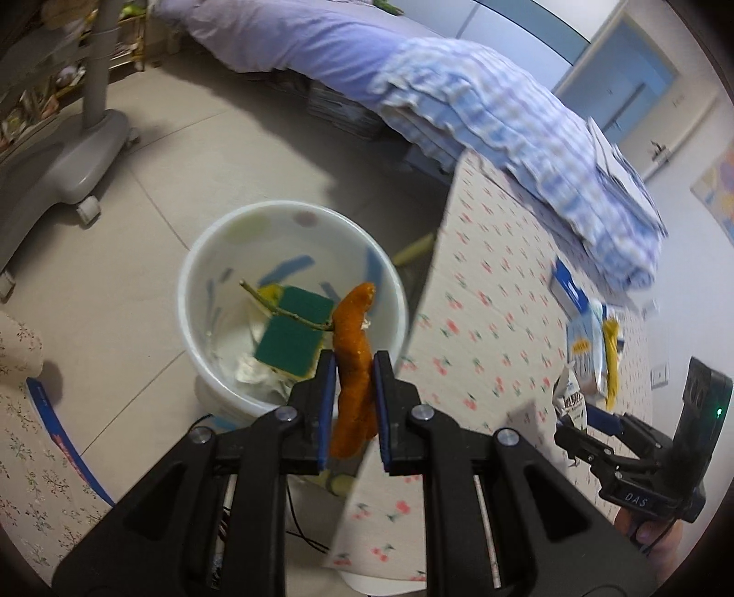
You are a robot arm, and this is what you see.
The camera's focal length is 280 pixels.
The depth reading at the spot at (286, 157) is 27.8 inches.
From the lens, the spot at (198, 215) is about 21.2 inches away.
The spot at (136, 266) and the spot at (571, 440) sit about 27.1 inches from each other.
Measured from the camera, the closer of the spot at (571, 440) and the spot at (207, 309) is the spot at (571, 440).
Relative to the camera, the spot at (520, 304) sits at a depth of 11.5 inches.
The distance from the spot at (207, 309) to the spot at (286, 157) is 23.2 inches.
